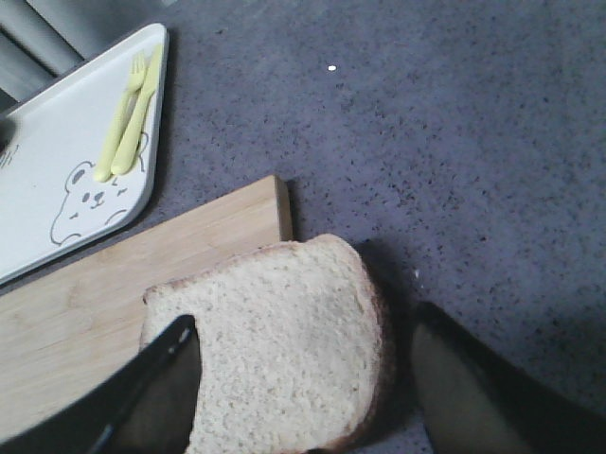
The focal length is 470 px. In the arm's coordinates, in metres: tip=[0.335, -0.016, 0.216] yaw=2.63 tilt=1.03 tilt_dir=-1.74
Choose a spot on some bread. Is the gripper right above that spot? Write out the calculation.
Bread: at (295, 342)
Spot straight below the gripper: (440, 416)
Offset right in the image ≈ -0.051 m
Offset up in the image ≈ 0.031 m
Image right, in the arm's axes = (cos(yaw), sin(yaw)) = (cos(2.63), sin(2.63)) = (-0.872, 0.490)
Image up, in the arm's axes = (-sin(yaw), cos(yaw)) = (-0.490, -0.872)
Move = offset right × image right + offset up × image up = -0.051 × (-0.872, 0.490) + 0.031 × (-0.490, -0.872) = (0.029, -0.052) m
Goal = tip + move = (0.335, -0.016) + (0.029, -0.052) = (0.364, -0.068) m
Distance to move = √(0.029² + (-0.052)²) = 0.060 m
Lined up (within 0.02 m)? 0.060 ≥ 0.02, so no
